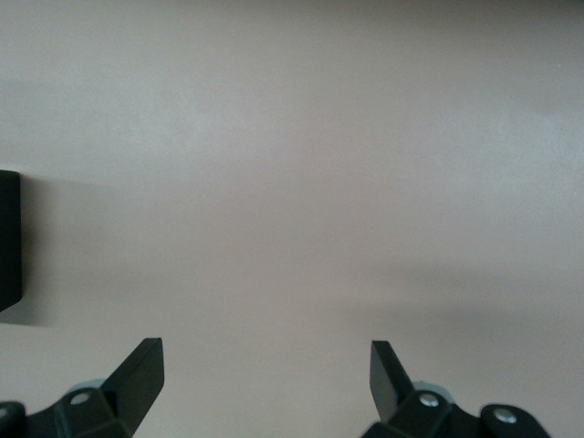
> camera to the spot at (x=517, y=340) distance pls
572 mm
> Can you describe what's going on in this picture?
The camera looks at a plain, pale greyish surface that is mostly empty and softly lit. Two black gripper fingers with silver-coloured screws reach in from the bottom, and part of a black object with rounded corners shows at the left edge, casting a soft shadow.
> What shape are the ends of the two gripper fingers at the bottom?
Angular and tapered
> Give me the depth of the table at (x=265, y=364).
594 mm
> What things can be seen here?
Two black gripper fingers, part of a black object at the left edge, and a plain pale surface.
> Compute the depth of the spot at (x=224, y=227) in camera coordinates.
569 mm
> depth check: the spot at (x=152, y=357) vs the spot at (x=570, y=46), which is farther
the spot at (x=570, y=46)
